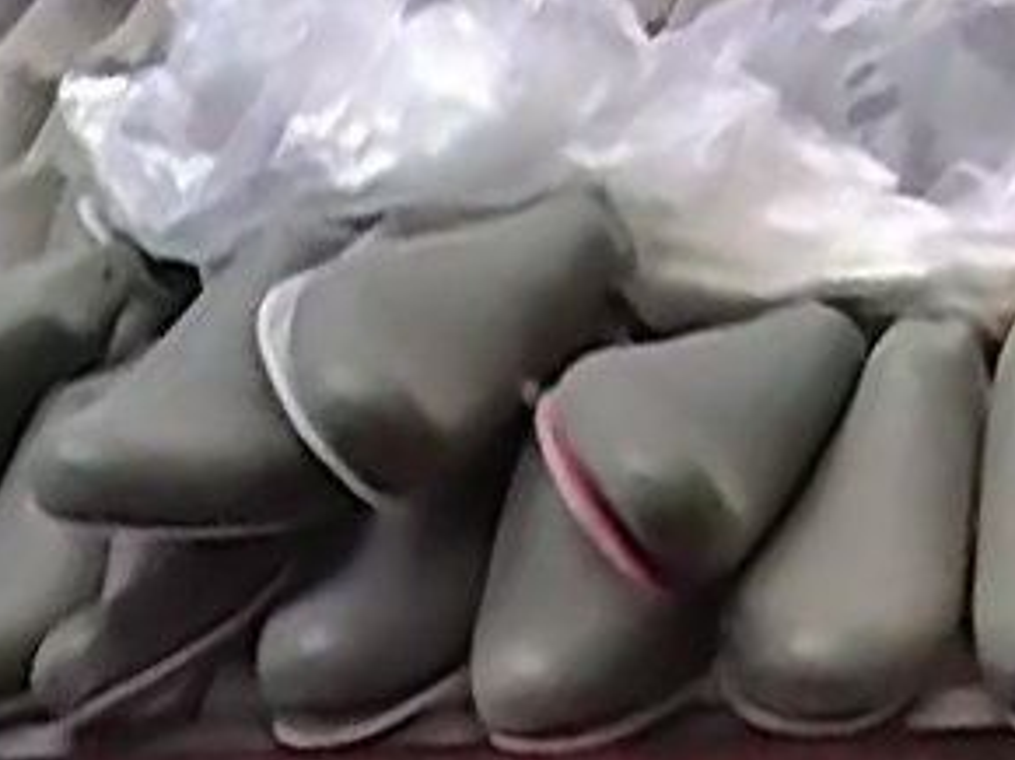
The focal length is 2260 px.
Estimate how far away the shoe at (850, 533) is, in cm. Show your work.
Opposite edges: (976, 332), (754, 723)
True size parallel to the image plane ≈ 17.1 cm
Apparent size = √((976 − 754)² + (723 − 332)²) = 450 px
Depth = focal length × true size / apparent size = 2260 × 17.1 / 450 = 85.9 cm
